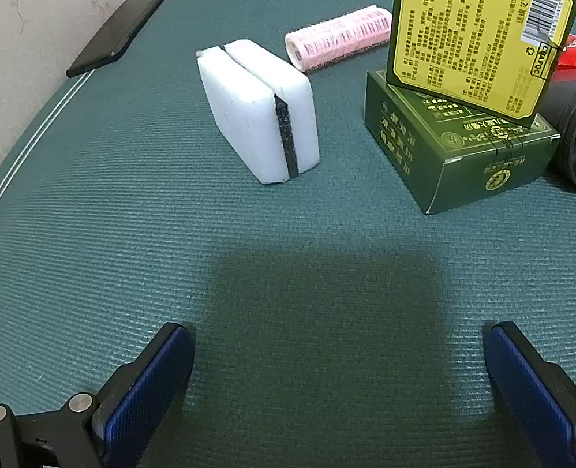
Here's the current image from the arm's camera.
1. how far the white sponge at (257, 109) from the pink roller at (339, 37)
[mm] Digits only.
117
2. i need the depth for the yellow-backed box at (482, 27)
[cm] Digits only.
9.2
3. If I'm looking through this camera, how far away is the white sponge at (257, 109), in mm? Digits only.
122
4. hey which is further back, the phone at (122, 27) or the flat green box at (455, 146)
phone
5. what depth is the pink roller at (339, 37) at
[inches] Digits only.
7.8
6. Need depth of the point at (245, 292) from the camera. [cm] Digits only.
13.1
